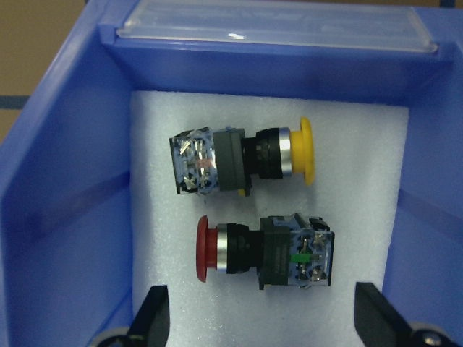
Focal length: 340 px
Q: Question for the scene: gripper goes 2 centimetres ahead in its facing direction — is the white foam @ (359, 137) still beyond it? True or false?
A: True.
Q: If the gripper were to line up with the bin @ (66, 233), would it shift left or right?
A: Left.
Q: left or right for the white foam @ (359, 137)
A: Right.
